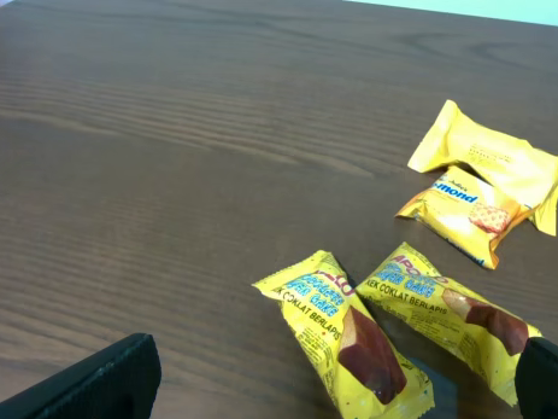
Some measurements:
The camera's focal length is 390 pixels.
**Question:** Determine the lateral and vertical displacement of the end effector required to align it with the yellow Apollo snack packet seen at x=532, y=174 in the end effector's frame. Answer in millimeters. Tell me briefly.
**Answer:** Move 141 mm right and 23 mm down.

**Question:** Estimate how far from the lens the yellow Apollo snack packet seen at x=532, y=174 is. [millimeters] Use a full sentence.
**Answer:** The photo places the yellow Apollo snack packet seen at x=532, y=174 at a depth of 279 mm.

